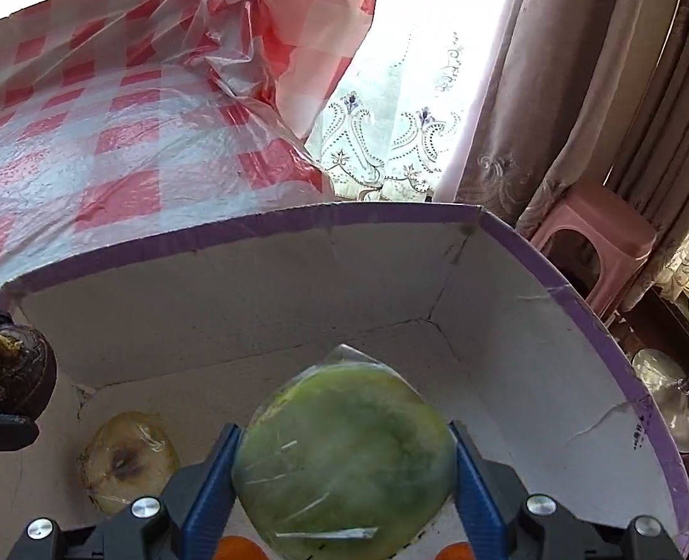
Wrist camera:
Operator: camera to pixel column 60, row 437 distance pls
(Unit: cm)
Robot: Approx. 18.2 centimeters
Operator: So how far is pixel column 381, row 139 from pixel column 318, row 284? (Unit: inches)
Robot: Approx. 35.7 inches
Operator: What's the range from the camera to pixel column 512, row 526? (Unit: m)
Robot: Approx. 0.064 meters
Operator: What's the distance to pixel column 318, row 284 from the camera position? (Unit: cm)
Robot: Approx. 25.2 centimeters
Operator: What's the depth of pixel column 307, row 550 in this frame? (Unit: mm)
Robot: Approx. 82 millimeters
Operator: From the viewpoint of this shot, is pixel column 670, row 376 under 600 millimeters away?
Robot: No
